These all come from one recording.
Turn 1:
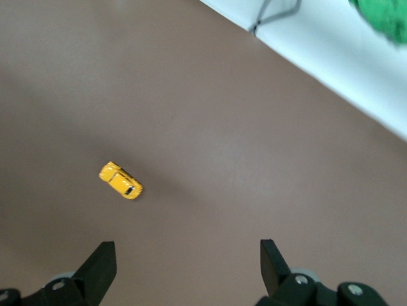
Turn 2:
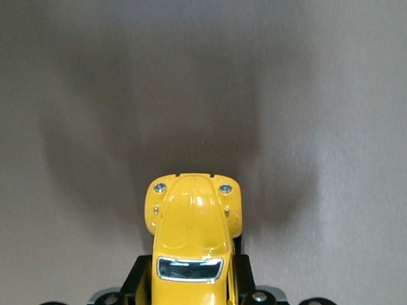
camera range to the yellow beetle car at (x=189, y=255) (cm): 13
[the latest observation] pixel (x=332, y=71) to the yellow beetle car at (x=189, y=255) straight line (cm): 11
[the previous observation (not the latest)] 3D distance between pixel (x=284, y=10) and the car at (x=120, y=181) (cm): 58
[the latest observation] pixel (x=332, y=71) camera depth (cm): 15
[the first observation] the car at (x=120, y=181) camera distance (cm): 57
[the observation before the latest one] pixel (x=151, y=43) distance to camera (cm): 62
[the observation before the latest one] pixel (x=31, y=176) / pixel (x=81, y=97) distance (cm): 23
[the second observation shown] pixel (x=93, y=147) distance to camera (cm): 17
